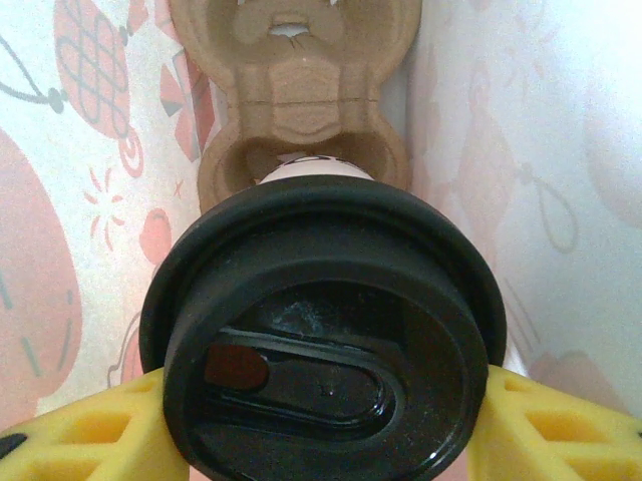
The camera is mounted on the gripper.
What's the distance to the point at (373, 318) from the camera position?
7.6 centimetres

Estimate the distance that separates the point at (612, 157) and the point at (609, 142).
0.3 centimetres

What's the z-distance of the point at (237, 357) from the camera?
7.9 centimetres

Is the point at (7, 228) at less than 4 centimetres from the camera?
no

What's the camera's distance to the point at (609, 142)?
6.9 centimetres

